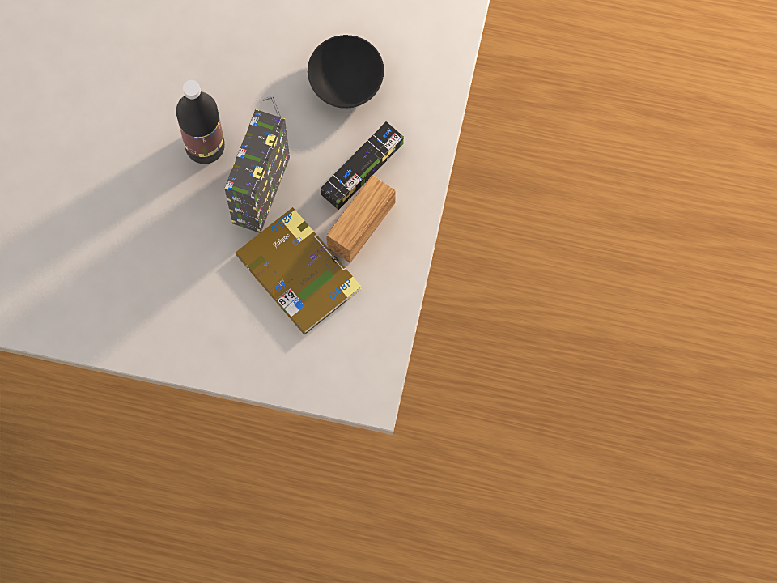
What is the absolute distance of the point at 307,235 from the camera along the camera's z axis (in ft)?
13.362

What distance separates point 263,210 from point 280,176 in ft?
0.312

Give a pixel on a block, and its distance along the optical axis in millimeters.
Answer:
(361, 219), 4021 millimeters

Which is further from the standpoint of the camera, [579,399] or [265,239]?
[579,399]

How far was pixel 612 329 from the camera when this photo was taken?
4929 millimetres

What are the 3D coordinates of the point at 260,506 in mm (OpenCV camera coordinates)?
(-284, 477, 4817)

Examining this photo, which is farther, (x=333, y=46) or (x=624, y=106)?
(x=624, y=106)

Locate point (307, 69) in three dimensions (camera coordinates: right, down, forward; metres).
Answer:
(-0.153, -0.422, 4.125)

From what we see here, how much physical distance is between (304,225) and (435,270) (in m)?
0.930

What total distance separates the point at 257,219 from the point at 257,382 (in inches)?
11.84

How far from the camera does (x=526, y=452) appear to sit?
4851 mm

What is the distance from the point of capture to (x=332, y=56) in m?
4.175

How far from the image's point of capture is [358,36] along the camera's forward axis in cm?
414.4

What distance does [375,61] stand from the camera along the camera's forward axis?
4157 millimetres

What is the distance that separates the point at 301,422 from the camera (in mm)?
4869

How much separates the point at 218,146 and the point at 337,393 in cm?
51.6

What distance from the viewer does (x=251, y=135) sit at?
3.923m
